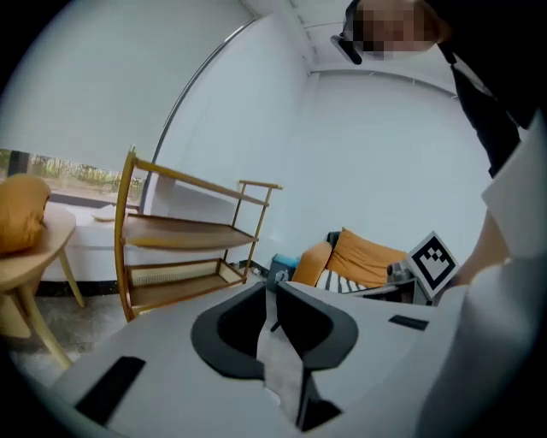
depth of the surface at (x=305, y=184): 116.9 centimeters
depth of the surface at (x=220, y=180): 79.0 centimeters
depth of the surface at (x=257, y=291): 9.2 centimeters
